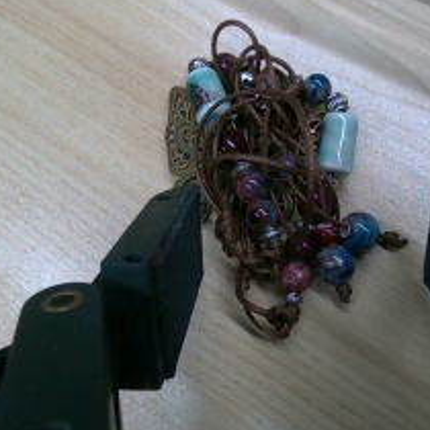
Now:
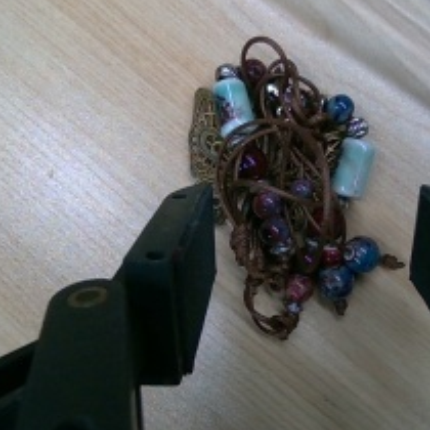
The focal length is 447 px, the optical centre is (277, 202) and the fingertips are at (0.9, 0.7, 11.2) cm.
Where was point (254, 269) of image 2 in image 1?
[245, 258]
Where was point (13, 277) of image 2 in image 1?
out of view
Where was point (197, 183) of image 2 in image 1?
[180, 183]
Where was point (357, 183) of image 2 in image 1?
[342, 154]
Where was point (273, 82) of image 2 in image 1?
[246, 70]
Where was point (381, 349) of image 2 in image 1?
[397, 338]
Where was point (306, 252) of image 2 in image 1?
[299, 237]
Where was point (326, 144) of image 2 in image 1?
[306, 120]
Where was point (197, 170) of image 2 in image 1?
[176, 167]
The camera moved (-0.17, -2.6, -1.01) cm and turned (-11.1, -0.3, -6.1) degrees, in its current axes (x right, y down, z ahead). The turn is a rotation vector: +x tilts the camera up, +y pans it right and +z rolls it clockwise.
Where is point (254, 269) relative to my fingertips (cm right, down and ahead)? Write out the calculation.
Match in image 1: (245, 258)
Lens distortion: small
With the camera's turn undone = (245, 258) rotated by (11.1, 0.3, 6.1) degrees = (246, 168)
Parallax in y = 168 − 269 = -101 px
Pixels from centre = 168 − 202 = -34 px
Depth = (focal length × move down − pixels from centre × move ahead) / parallax = (447 × (-2.6) − (-34) × (-1.01)) / (-101) = (-1162.2 − 34.34) / (-101) = -1196.54 / (-101) = 11.8 cm
Right of the camera = (x − centre x) × depth / focal length = (254 − 277) × 11.8 / 447 = -0.6 cm
Down from the camera = (y − centre y) × depth / focal length = (269 − 202) × 11.8 / 447 = 1.8 cm
Offset = (right, down, depth) − fingertips = (-0.6, 1.8, 11.8) − (0.9, 0.7, 11.2) = (-1.5, 1.1, 0.6) cm
Between the fingers? maybe
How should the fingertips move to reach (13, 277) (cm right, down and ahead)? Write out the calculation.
Match in image 1: out of view, so can't triangulate
Depth by eye ≈ 13.0 cm
Right of the camera = (x − centre x) × depth / focal length = (13 − 277) × 13.0 / 447 = -7.7 cm
Down from the camera = (y − centre y) × depth / focal length = (277 − 202) × 13.0 / 447 = 2.2 cm
Offset = (right, down, depth) − fingertips = (-7.7, 2.2, 13.0) − (0.9, 0.7, 11.2) = (-8.6, 1.5, 1.8) cm
Between the fingers? no
